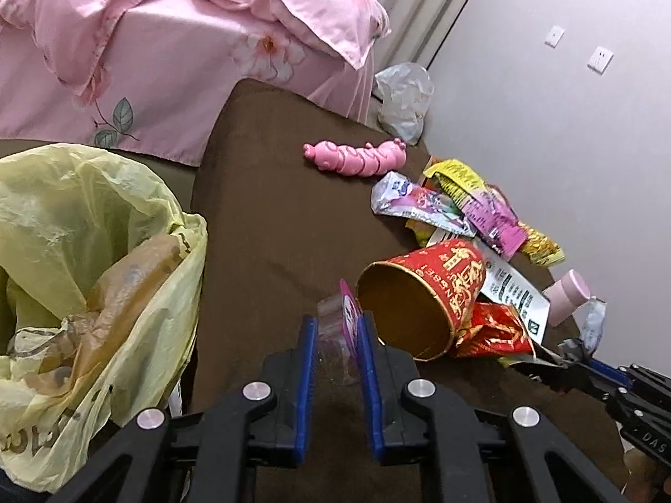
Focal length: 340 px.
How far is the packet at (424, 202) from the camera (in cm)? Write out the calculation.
True span ≈ 9.2 cm
Edge pixels: (372, 189), (460, 212)
Apparent span = √((460 - 372)² + (212 - 189)²) = 91 px
Depth = focal length · true span / apparent span = 340 · 9.2 / 91 = 34.4 cm
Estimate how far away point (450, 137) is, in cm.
161.4
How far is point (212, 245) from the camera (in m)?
0.220
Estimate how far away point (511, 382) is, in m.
0.269
